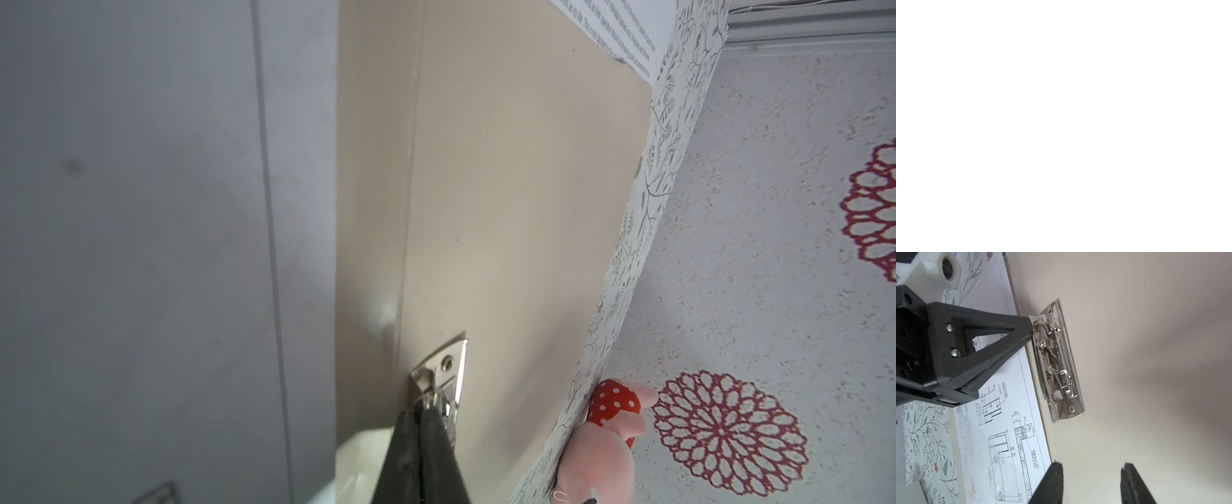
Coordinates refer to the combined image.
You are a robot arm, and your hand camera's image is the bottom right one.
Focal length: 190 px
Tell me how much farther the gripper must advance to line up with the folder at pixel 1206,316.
approx. 5.0 centimetres
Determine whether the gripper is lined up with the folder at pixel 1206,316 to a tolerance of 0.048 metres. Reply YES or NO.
NO
